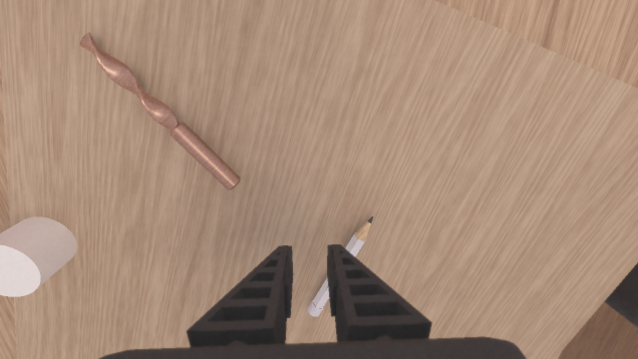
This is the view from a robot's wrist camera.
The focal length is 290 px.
the pencil @ x=353, y=248 z distance from camera (millimeters)	184
the cap @ x=33, y=254 z distance from camera (millimeters)	150
the spot at pixel x=290, y=61 z distance from camera (millimeters)	148
the spot at pixel x=581, y=5 z distance from camera (millimeters)	149
the spot at pixel x=11, y=187 z distance from camera (millimeters)	162
the spot at pixel x=513, y=174 z distance from camera (millimeters)	183
the spot at pixel x=142, y=264 observed depth (millimeters)	187
estimated depth of the spot at pixel x=524, y=235 (millimeters)	202
